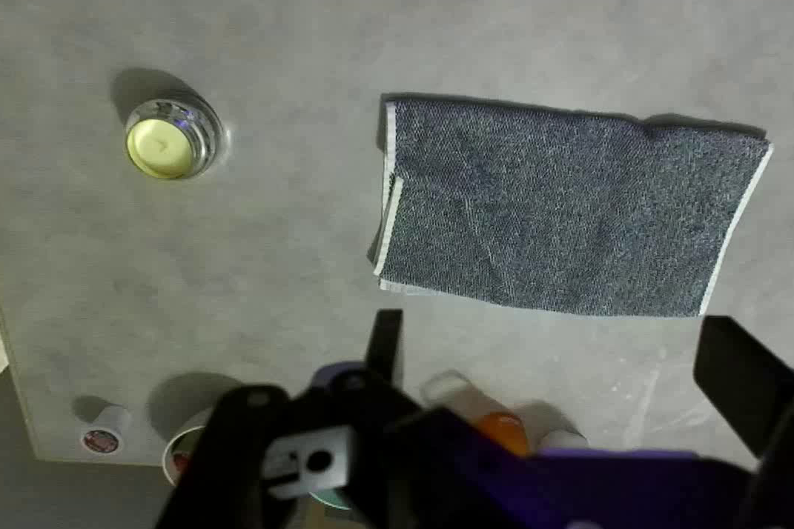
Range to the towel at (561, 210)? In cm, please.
61
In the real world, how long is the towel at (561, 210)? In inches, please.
16
